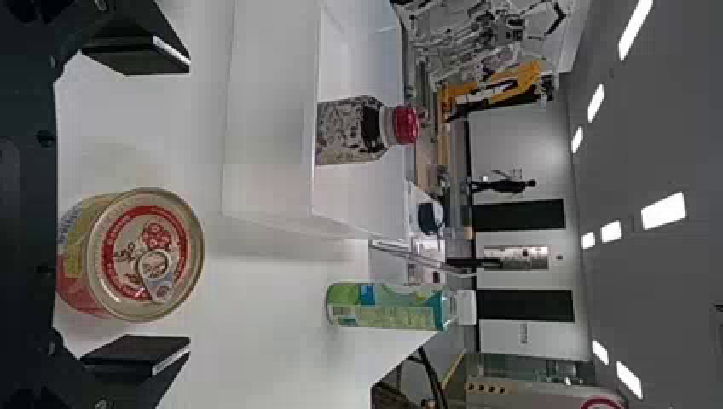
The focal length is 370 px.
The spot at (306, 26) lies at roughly 29 cm from the camera.
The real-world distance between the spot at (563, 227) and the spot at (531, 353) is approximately 274 cm.
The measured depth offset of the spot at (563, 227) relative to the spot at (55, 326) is 770 cm.
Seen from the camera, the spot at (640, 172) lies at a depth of 447 cm.
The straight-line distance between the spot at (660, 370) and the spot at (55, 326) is 550 cm.
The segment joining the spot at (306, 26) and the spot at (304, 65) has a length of 3 cm.
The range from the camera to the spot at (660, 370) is 408 cm.
